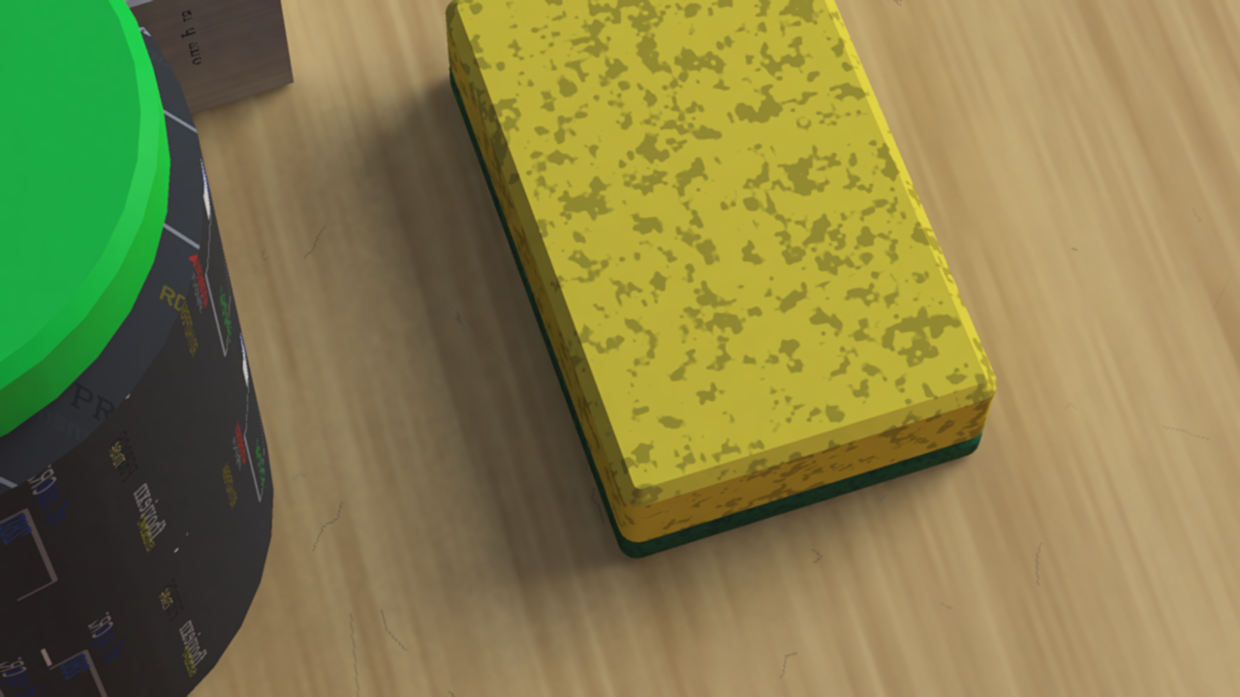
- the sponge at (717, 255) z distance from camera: 0.482 m
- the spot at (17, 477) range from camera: 0.374 m
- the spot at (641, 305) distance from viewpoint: 0.478 m
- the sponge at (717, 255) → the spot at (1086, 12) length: 0.091 m
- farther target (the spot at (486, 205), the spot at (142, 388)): The spot at (486, 205)
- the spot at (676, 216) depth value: 0.485 m
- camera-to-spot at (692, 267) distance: 0.481 m
